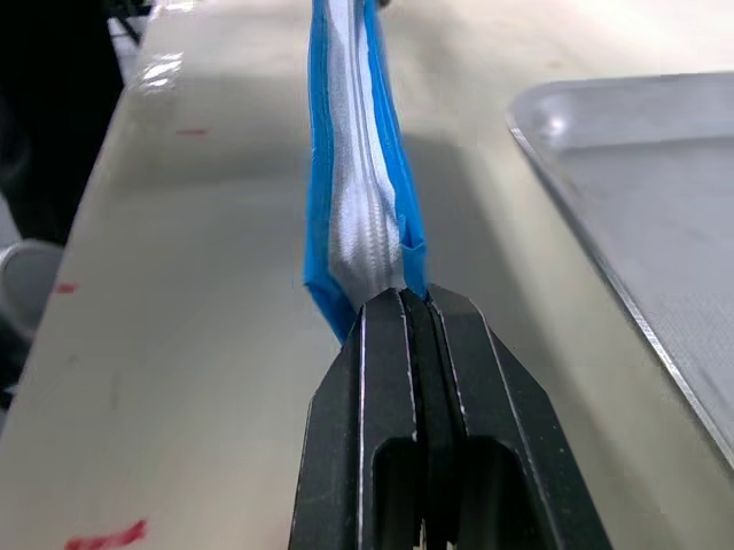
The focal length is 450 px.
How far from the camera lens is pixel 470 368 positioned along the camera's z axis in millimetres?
64

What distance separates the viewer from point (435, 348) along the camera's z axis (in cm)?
6.9

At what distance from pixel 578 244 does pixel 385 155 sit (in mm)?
112

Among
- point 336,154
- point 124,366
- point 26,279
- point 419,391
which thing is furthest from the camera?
point 26,279

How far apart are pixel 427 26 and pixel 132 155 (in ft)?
0.788

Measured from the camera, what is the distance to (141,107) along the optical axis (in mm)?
265

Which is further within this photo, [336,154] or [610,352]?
[610,352]

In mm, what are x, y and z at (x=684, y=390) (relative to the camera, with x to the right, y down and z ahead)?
(104, 39, 146)

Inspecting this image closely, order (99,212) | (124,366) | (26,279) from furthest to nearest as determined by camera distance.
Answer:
1. (26,279)
2. (99,212)
3. (124,366)

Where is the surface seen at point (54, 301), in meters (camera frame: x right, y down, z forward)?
(-0.120, 0.011, 0.171)

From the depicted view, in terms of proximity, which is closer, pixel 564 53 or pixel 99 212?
pixel 99 212

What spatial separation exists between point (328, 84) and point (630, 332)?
13.8cm

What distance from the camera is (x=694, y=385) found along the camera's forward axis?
145mm

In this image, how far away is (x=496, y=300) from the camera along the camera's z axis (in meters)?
0.171

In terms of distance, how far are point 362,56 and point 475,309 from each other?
10.9cm

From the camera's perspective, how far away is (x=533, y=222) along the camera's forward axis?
7.91 inches

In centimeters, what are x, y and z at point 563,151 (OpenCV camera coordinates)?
(10.2, -6.3, 23.2)

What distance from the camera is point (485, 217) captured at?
0.662 feet

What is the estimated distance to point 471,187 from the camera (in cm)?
21.5

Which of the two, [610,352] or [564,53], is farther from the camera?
[564,53]

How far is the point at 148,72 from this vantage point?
0.295 m

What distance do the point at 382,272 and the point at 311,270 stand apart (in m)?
0.016

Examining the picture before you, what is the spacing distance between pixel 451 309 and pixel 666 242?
0.554 ft
